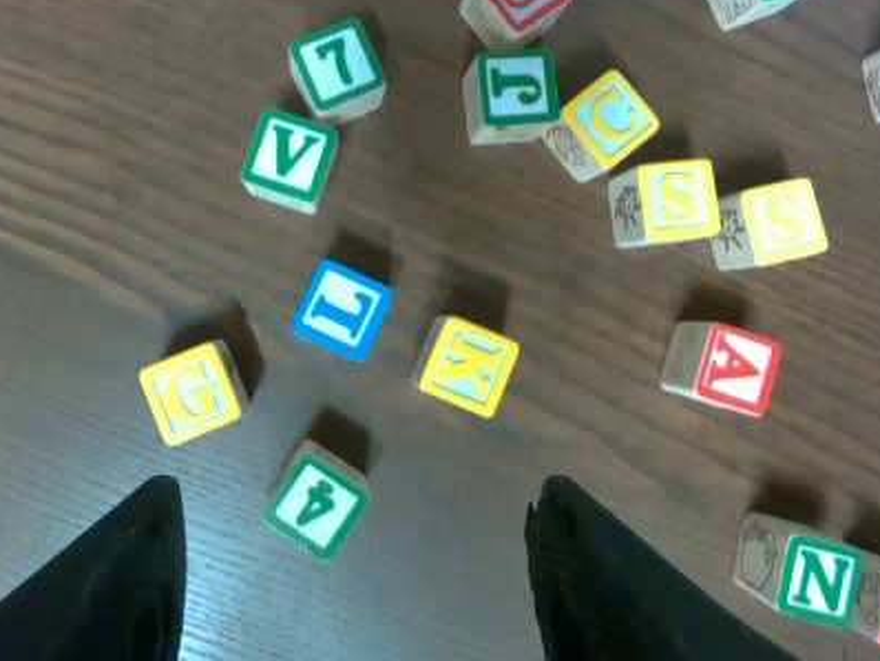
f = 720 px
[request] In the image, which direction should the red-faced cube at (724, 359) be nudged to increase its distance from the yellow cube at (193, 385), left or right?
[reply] right
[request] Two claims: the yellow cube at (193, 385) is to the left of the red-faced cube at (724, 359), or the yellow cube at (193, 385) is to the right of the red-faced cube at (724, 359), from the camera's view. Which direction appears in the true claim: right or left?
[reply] left
